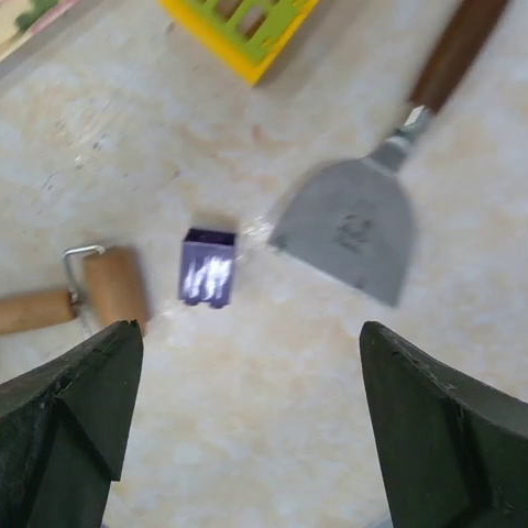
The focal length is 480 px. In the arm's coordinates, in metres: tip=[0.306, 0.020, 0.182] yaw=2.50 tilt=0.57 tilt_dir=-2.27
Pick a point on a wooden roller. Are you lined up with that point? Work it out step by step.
Wooden roller: at (34, 310)
Where the gripper would land: (242, 221)
Offset right in the picture ≈ -0.134 m
Offset up in the picture ≈ -0.054 m
Picture right, in the arm's axes = (cos(yaw), sin(yaw)) = (cos(2.50), sin(2.50)) = (-0.801, 0.598)
Picture up, in the arm's axes = (-sin(yaw), cos(yaw)) = (-0.598, -0.801)
Move = offset right × picture right + offset up × picture up = -0.134 × (-0.801, 0.598) + (-0.054) × (-0.598, -0.801) = (0.140, -0.037) m
New position = tip + move = (0.306, 0.020) + (0.140, -0.037) = (0.446, -0.017) m
Length of the move = √(0.140² + (-0.037)²) = 0.145 m
Lined up (within 0.02 m)? 0.145 ≥ 0.02, so no
